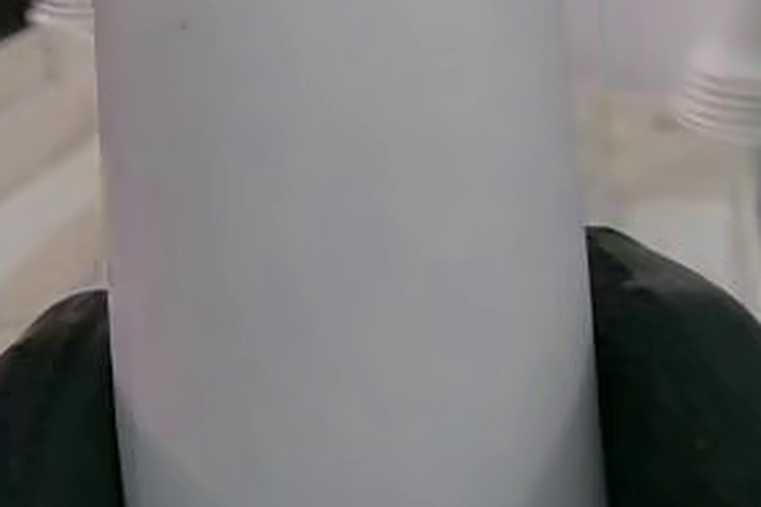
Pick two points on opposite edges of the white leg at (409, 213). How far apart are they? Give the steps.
Physical span ≈ 3.3 cm
Edge pixels: (113, 233), (577, 203)
Apparent span = √((577 − 113)² + (233 − 203)²) = 465 px
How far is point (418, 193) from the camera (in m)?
0.068
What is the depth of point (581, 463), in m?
0.071
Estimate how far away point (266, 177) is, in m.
0.069
